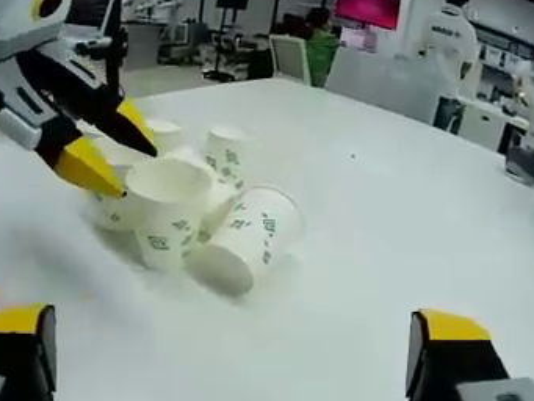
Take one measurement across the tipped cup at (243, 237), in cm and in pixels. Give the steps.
Actual size ≈ 5.2 cm
Opposite edges: (224, 220), (270, 263)
Size in pixels = sqrt((270 - 224)^2 + (263 - 220)^2) = 63 px
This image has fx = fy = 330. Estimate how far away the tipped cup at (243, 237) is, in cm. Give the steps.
Distance = focal length * actual size / size in pixels = 330 * 5.2 / 63 = 27.2 cm
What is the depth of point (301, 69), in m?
2.144
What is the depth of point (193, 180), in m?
0.284
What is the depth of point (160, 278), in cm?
27.4
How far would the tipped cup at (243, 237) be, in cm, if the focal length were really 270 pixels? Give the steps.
Distance = focal length * actual size / size in pixels = 270 * 5.2 / 63 = 22.3 cm
